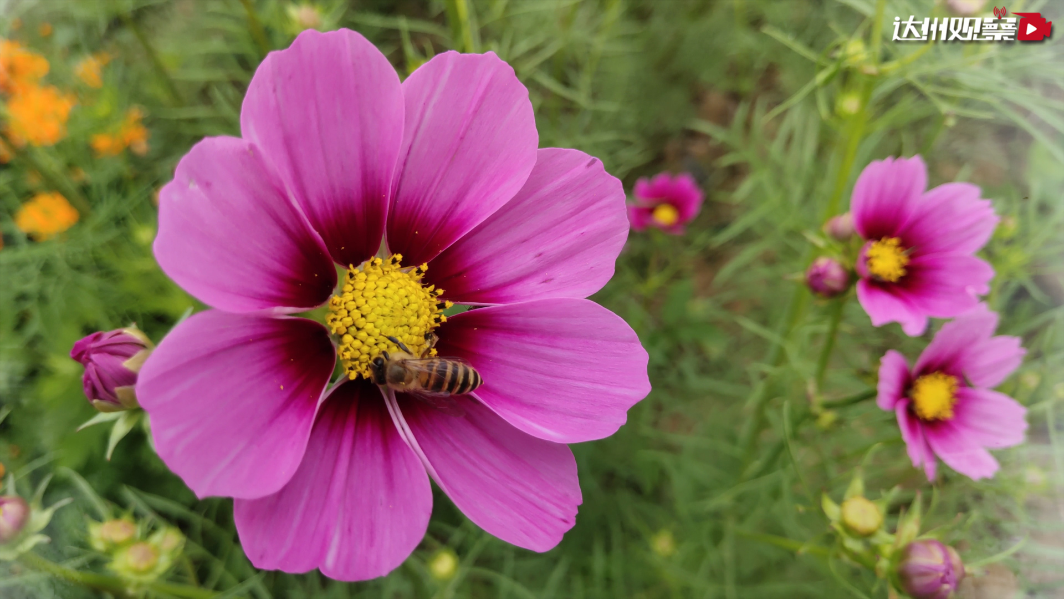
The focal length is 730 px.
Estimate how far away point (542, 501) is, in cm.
8.9
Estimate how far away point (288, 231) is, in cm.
8.4
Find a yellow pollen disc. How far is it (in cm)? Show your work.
Location: (383, 313)
Opposite edges: (338, 349), (426, 269)
Span in the image = sqrt((426 - 338)^2 + (349 - 269)^2) = 119 px
Physical span ≈ 1.5 cm
Distance from the camera = focal length * physical span / span in the image = 730 * 1.5 / 119 = 9.2 cm
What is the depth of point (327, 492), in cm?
8.3
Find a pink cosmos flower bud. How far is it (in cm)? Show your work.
Location: (112, 367)
Opposite edges: (103, 410), (119, 328)
Span in the image = sqrt((119 - 103)^2 + (410 - 328)^2) = 84 px
Physical span ≈ 1.0 cm
Distance from the camera = focal length * physical span / span in the image = 730 * 1.0 / 84 = 8.7 cm
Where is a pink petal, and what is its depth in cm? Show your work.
Location: (330, 133)
Opposite edges: (306, 31), (359, 261)
Span in the image = sqrt((359 - 306)^2 + (261 - 31)^2) = 236 px
Physical span ≈ 2.7 cm
Distance from the camera = focal length * physical span / span in the image = 730 * 2.7 / 236 = 8.4 cm
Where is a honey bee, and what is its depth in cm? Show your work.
Location: (424, 373)
Opposite edges: (371, 365), (482, 381)
Span in the image = sqrt((482 - 371)^2 + (381 - 365)^2) = 112 px
Physical span ≈ 1.4 cm
Distance from the camera = focal length * physical span / span in the image = 730 * 1.4 / 112 = 9.1 cm
